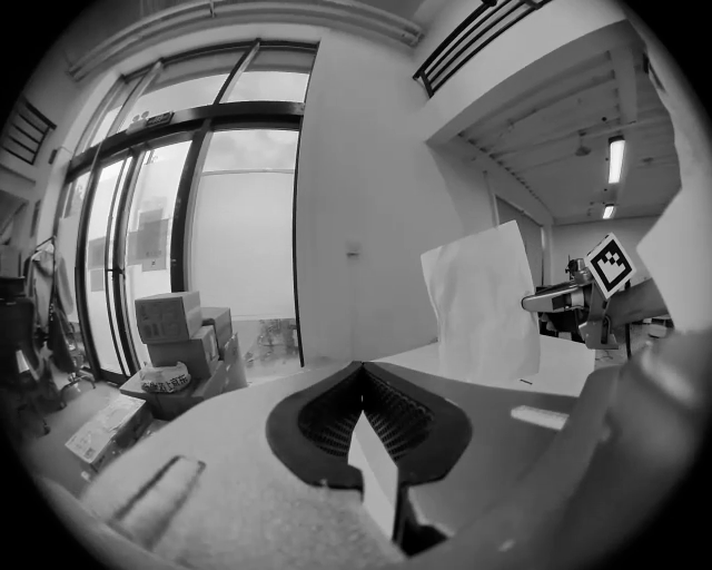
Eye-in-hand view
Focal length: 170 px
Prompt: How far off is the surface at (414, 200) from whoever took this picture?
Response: The surface at (414, 200) sits about 127.8 cm away.

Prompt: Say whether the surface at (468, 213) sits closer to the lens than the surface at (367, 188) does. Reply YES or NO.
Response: NO

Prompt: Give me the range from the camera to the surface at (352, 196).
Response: Approximately 109.3 cm.

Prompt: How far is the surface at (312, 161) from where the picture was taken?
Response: Approximately 98.0 cm.

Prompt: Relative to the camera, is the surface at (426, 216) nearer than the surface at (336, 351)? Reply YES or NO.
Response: NO

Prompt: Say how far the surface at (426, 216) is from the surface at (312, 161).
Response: Around 99.3 cm, point to point.

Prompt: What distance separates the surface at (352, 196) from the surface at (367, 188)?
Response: Somewhere around 14.4 cm.

